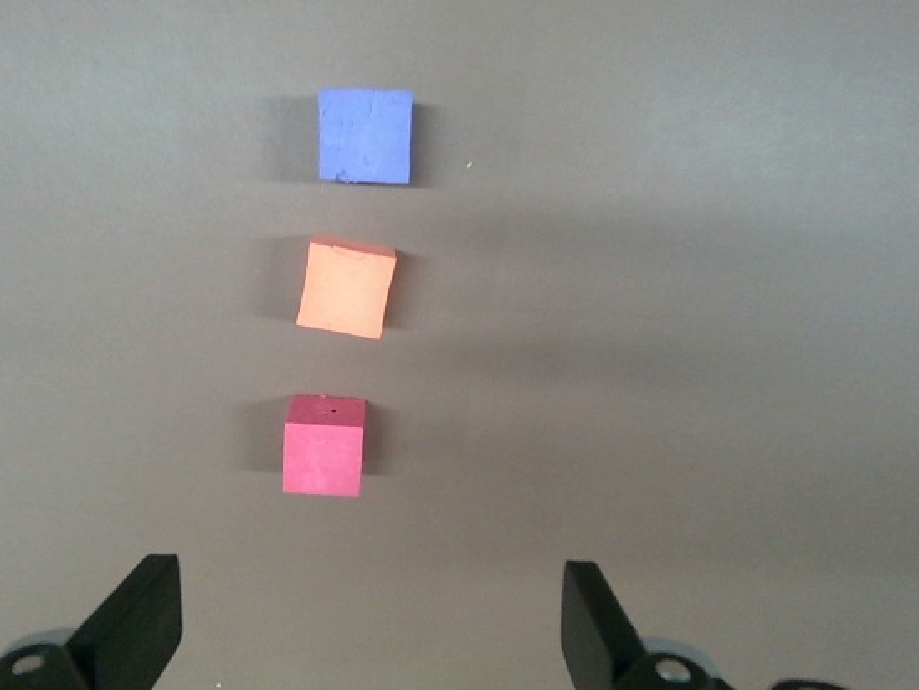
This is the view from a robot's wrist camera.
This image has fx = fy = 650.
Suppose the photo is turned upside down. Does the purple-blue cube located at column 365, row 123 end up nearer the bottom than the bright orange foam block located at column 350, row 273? yes
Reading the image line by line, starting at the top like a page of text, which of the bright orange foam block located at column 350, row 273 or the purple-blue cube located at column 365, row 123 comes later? the bright orange foam block
